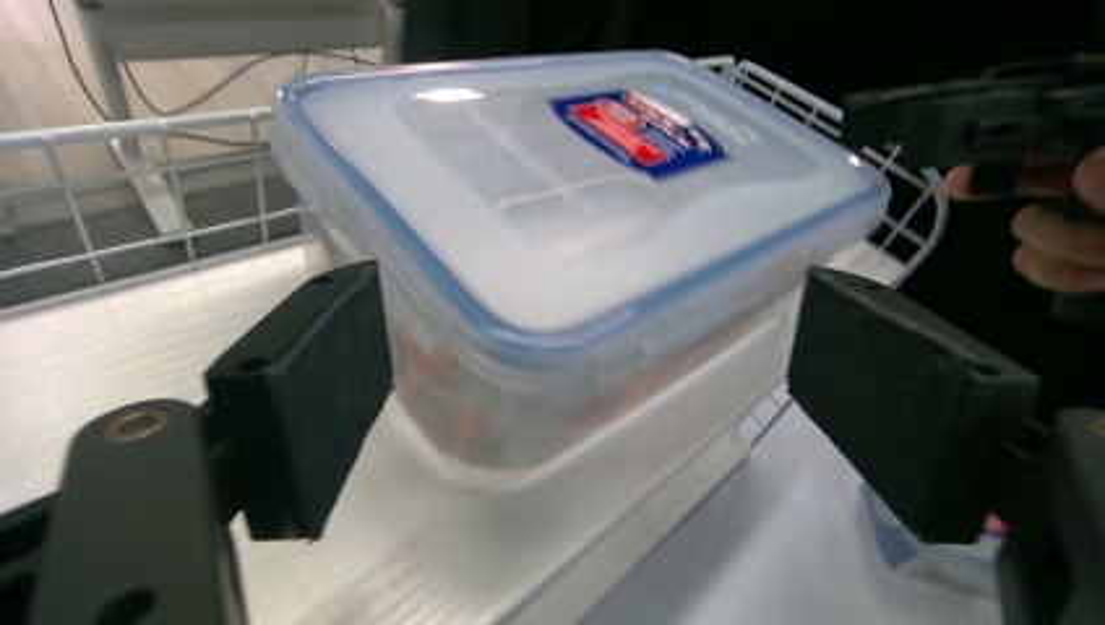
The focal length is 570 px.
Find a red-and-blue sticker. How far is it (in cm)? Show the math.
Pixel: (631, 126)
Endpoints: (571, 97), (701, 163)
Span in pixels = sqrt((701 - 571)**2 + (163 - 97)**2) = 146 px
Actual span ~ 5.3 cm
Distance = focal length * actual span / span in pixels = 570 * 5.3 / 146 = 20.7 cm
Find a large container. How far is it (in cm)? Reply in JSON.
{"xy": [587, 201], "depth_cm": 15.7}
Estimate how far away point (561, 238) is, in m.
0.141
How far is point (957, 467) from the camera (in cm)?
7.8
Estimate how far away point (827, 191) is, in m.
0.201
